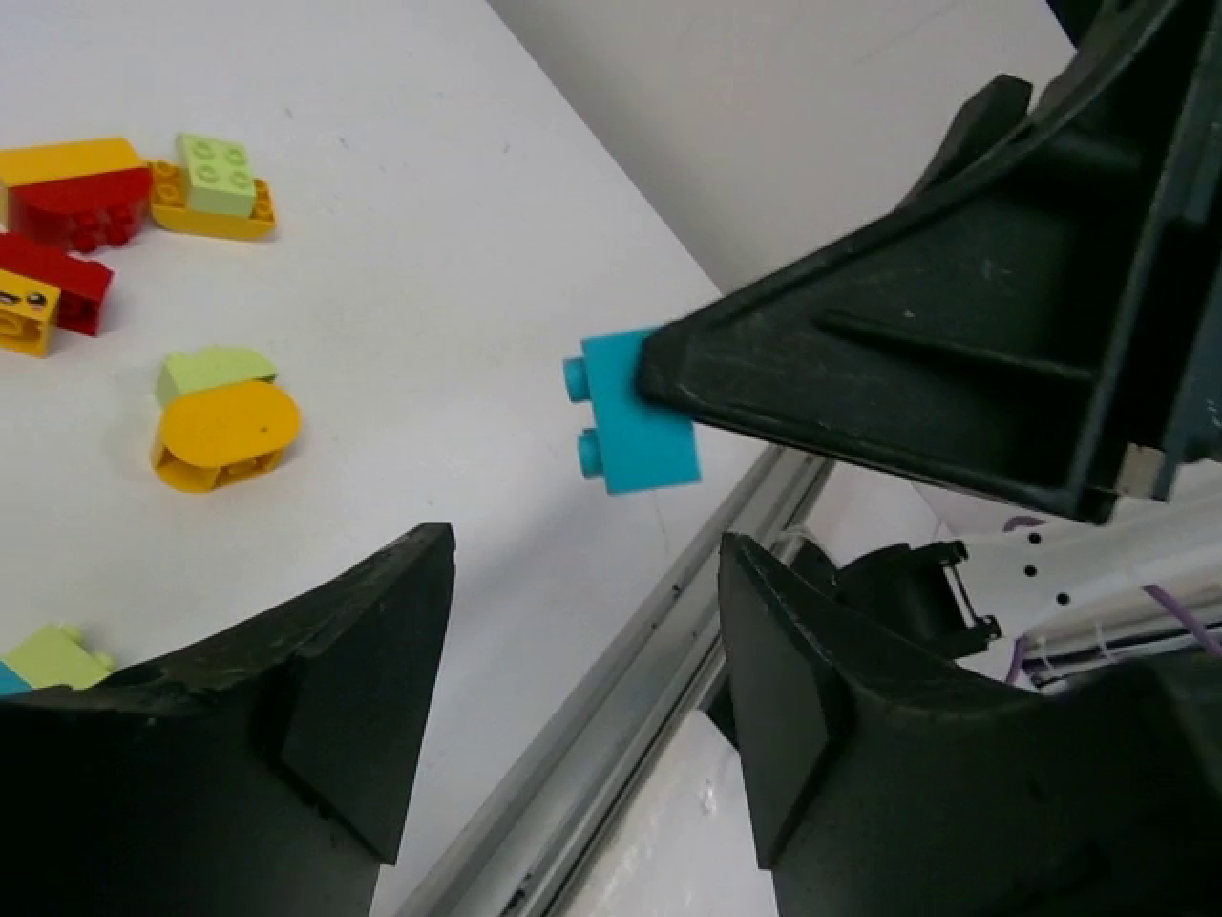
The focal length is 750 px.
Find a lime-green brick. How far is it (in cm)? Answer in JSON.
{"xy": [218, 180], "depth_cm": 39.3}
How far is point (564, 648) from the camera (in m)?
0.442
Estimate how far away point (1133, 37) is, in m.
0.125
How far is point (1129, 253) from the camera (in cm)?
12.7
